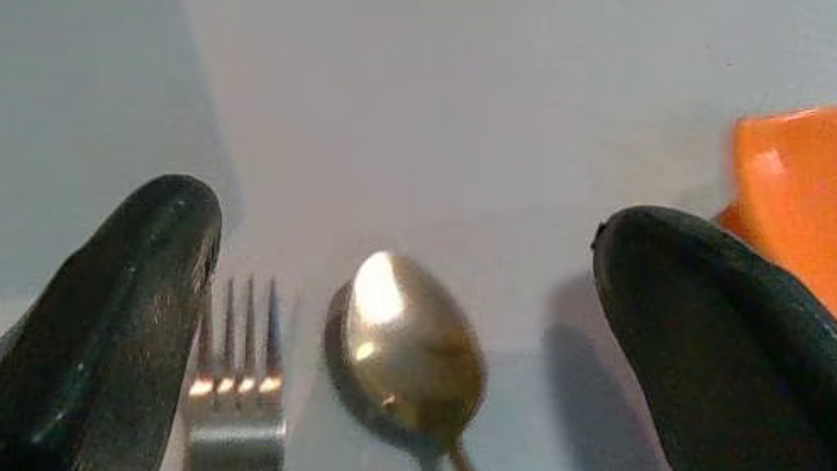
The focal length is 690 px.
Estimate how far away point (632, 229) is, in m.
0.096
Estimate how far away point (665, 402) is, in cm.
8.8
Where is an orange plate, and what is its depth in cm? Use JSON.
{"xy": [815, 170], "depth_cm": 22.7}
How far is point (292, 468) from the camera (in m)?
0.186
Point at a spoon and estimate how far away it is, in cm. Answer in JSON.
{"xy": [409, 348], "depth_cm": 20.9}
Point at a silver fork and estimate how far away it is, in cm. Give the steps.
Pixel: (236, 398)
Opposite edges: (189, 432), (285, 428)
Span in pixels = √((285 − 189)² + (432 − 428)²) = 96 px
Physical span ≈ 2.6 cm
Depth = focal length × physical span / span in pixels = 690 × 2.6 / 96 = 18.7 cm
